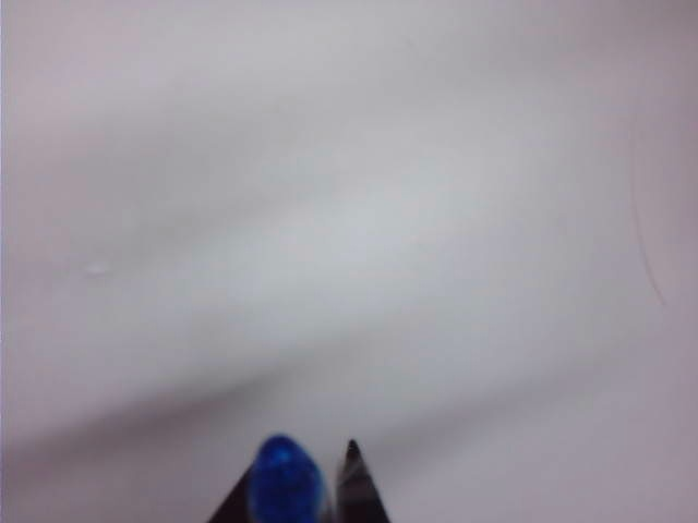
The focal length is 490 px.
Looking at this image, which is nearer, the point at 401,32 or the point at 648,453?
the point at 401,32

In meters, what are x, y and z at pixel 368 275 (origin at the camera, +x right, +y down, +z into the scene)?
(0.003, 0.004, 0.154)

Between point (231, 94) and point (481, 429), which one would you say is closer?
point (231, 94)

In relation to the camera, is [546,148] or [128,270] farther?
[546,148]

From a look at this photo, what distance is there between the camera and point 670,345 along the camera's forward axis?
0.18m

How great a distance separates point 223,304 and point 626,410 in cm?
14.8

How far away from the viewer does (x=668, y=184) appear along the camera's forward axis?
17.6cm

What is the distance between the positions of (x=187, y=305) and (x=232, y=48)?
2.87 inches

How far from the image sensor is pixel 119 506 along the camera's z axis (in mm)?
144

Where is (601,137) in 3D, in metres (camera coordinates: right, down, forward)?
(0.082, -0.042, 0.167)

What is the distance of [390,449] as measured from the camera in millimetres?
162

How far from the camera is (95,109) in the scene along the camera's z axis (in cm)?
13.1

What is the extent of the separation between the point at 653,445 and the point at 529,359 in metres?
0.06

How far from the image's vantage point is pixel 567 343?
0.17 metres

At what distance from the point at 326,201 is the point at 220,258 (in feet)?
0.12

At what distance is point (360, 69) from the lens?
0.478 ft

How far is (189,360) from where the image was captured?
0.14 meters
